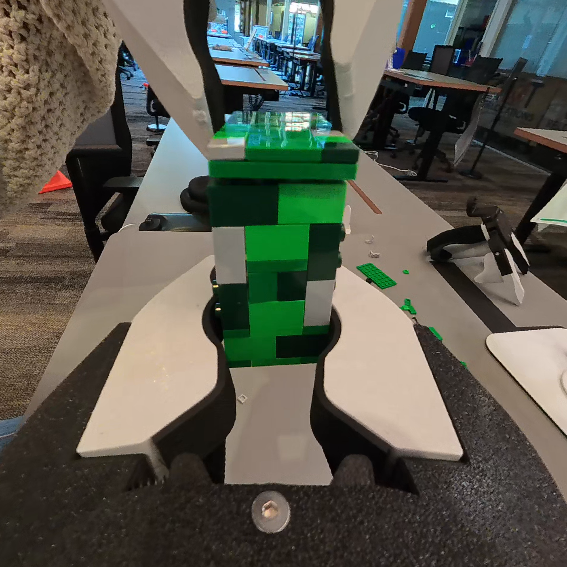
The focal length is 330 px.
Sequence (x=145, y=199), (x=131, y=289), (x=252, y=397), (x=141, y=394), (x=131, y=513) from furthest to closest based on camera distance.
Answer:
(x=145, y=199)
(x=131, y=289)
(x=252, y=397)
(x=141, y=394)
(x=131, y=513)

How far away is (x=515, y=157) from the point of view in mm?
4570

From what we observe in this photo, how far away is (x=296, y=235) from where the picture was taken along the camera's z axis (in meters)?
0.082

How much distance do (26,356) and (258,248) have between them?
148.1 centimetres

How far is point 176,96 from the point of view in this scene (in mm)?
87

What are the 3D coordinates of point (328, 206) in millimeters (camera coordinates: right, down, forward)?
(10, -19, 79)

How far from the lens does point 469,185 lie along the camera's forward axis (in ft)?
10.952

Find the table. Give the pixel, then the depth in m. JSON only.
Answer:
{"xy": [420, 287], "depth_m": 0.541}

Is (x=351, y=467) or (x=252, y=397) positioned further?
(x=252, y=397)

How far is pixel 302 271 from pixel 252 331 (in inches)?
0.97

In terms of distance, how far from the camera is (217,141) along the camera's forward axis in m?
0.073

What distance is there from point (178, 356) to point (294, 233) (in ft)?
0.138

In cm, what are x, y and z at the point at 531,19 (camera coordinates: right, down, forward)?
(311.9, -334.4, 426.3)

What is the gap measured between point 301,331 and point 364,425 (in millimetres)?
38

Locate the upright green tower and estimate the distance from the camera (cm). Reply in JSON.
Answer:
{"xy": [275, 272], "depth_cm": 8.7}

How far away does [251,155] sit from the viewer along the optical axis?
0.071 m

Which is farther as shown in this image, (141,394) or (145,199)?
(145,199)

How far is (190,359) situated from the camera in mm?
79

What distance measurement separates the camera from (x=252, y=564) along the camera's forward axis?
0.143 feet
